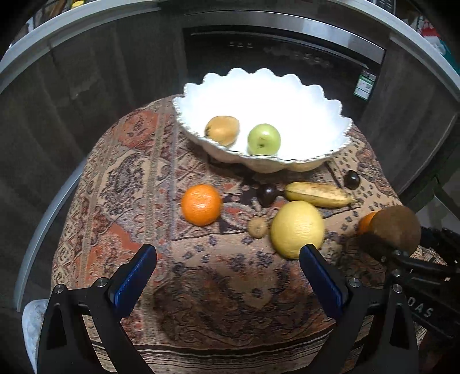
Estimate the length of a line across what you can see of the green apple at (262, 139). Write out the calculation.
Actual span ≈ 4.4 cm
Endpoints: (247, 139), (280, 139)
Apparent span = 280 - 247 = 33 px
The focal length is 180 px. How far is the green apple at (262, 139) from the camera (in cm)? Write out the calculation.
Depth = focal length × actual span / apparent span = 180 × 4.4 / 33 = 24.0 cm
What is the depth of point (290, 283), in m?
0.160
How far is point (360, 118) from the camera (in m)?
0.374
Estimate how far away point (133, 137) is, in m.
0.295
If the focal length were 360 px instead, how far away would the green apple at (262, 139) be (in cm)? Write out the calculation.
Depth = focal length × actual span / apparent span = 360 × 4.4 / 33 = 48.0 cm
